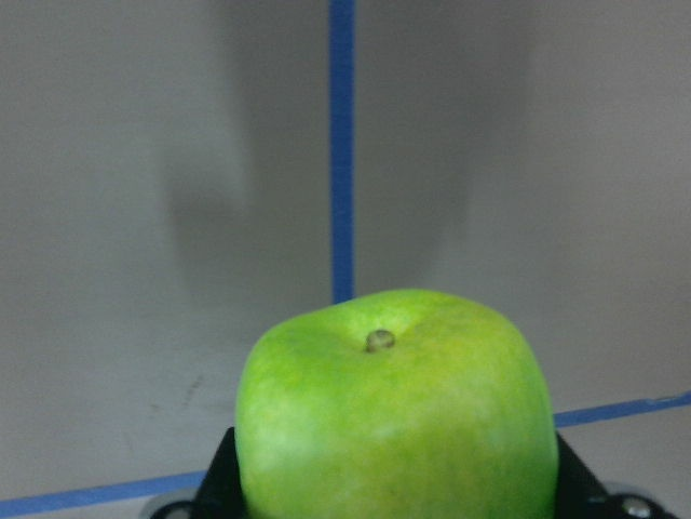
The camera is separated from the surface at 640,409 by 11.2 in.
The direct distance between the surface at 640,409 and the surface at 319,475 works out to 9.6 in.
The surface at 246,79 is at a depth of 7.5 in.
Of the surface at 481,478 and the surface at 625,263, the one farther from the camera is the surface at 625,263.
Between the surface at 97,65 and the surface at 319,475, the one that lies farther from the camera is the surface at 97,65.
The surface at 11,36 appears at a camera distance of 6.8 in.
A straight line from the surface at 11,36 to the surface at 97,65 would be 1.1 in long.
